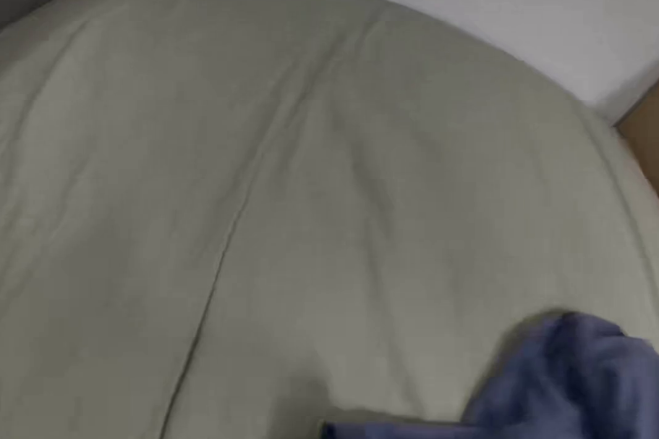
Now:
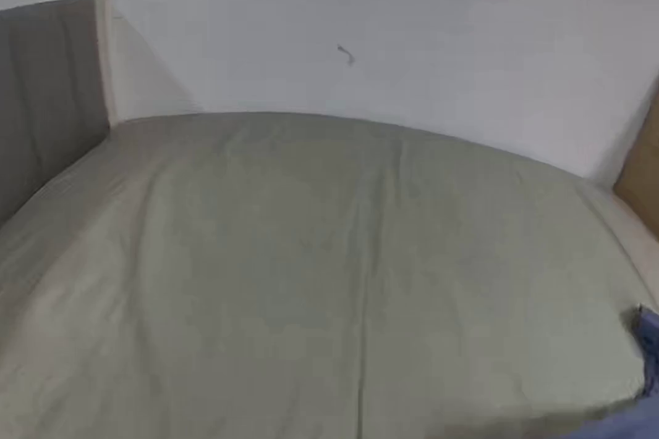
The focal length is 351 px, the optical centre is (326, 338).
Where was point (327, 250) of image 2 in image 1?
[244, 87]
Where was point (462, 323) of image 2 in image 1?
[391, 183]
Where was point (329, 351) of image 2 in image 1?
[202, 188]
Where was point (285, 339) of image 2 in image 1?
[155, 171]
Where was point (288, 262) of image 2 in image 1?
[192, 95]
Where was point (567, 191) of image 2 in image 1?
[564, 106]
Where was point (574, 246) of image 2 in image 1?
[559, 152]
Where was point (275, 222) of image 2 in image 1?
[195, 59]
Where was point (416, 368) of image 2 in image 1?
[312, 220]
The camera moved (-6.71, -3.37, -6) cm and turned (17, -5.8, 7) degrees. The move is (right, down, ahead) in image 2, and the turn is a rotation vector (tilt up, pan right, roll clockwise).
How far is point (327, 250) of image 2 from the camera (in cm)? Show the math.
In image 1: (244, 87)
Lens distortion: too large to triangulate
Estimated depth: about 37.9 cm
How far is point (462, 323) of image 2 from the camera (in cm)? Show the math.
In image 1: (391, 183)
Lens distortion: too large to triangulate
Estimated depth: about 32.8 cm
